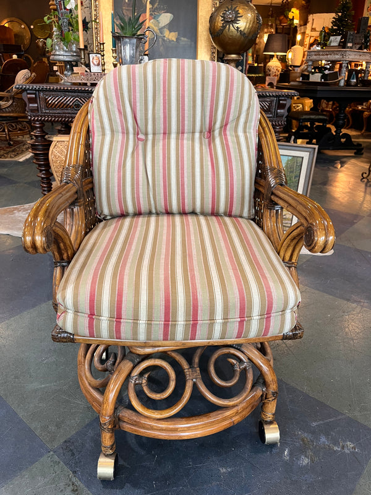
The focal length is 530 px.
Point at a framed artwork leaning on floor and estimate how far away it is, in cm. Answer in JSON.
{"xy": [297, 171], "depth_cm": 247.6}
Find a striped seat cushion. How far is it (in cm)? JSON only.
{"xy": [176, 281], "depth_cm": 132.1}
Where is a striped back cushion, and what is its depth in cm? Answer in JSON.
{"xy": [174, 139], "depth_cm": 162.5}
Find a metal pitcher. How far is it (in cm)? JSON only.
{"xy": [132, 47], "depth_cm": 205.8}
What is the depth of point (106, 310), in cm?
129.4
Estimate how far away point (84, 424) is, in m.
1.511
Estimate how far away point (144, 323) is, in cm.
130.2
